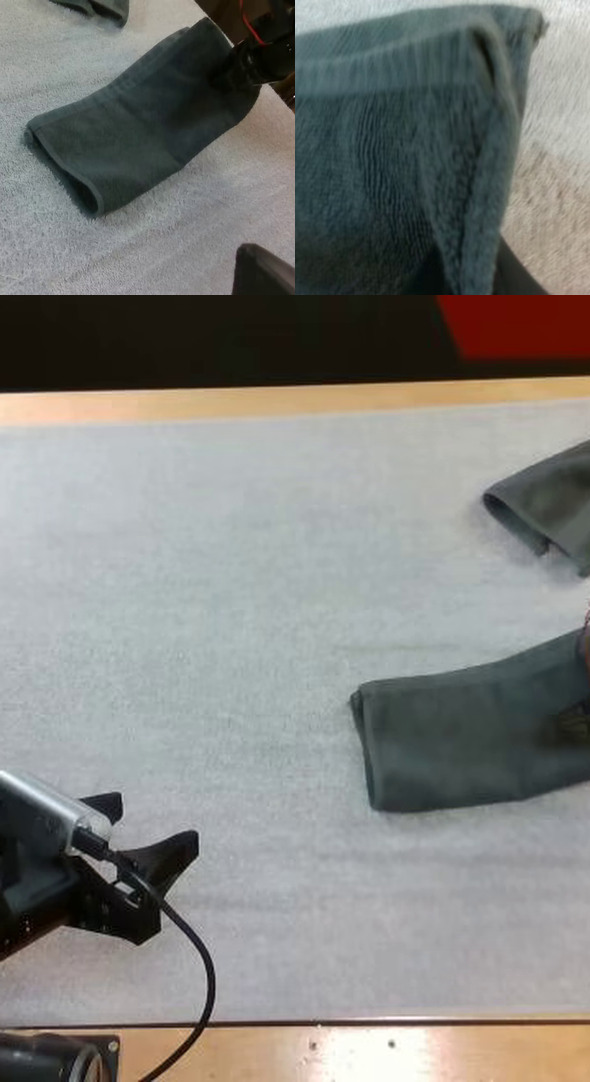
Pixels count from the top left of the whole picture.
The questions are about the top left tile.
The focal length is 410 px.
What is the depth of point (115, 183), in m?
0.383
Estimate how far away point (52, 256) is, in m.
0.333
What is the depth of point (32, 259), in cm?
32.7
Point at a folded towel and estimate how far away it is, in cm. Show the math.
Position in the image: (142, 145)
Edges: (120, 75), (179, 170)
Span in pixels = sqrt((179 - 120)^2 + (170 - 75)^2) = 112 px
Physical span ≈ 12.4 cm
Depth = focal length * physical span / span in pixels = 410 * 12.4 / 112 = 45.4 cm
